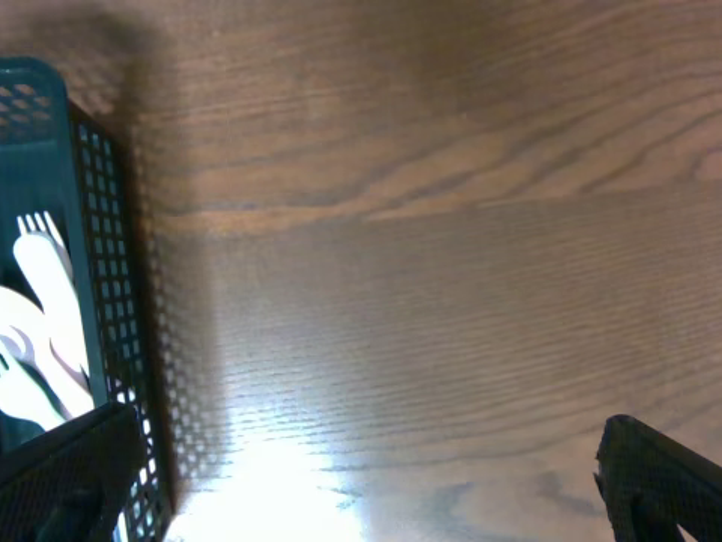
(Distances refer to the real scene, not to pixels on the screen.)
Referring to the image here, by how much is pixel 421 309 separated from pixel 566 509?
165 mm

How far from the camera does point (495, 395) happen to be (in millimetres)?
321

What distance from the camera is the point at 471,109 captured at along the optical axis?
318mm

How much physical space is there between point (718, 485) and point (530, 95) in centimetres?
29.7

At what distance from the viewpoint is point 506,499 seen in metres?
0.32

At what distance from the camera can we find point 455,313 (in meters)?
0.32

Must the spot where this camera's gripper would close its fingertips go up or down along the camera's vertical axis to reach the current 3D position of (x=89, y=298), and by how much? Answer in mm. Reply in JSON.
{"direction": "up", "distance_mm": 21}

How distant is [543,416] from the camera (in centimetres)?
32.1

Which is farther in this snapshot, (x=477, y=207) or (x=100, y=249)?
(x=477, y=207)

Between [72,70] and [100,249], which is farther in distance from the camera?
[72,70]

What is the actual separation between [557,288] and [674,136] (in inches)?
5.02

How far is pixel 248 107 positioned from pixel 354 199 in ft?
0.30

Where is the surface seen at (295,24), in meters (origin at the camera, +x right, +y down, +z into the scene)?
(-0.043, -0.161, 0.317)

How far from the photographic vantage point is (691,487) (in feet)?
0.22

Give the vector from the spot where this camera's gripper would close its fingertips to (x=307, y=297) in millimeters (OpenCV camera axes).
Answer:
(-35, -17, 225)

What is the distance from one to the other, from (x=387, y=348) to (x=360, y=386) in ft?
0.10

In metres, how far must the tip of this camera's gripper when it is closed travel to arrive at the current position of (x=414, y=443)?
0.24

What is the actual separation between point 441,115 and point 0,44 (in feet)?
0.96

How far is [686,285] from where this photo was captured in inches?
12.58

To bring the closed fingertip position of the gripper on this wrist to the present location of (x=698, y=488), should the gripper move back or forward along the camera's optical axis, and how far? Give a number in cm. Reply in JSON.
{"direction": "back", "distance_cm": 2.8}

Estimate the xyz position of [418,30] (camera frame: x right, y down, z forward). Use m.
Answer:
(0.038, -0.157, 0.317)

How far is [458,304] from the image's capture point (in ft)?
1.05

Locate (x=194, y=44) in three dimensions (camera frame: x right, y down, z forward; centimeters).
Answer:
(-10.9, -14.8, 31.7)

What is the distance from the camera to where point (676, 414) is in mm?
321
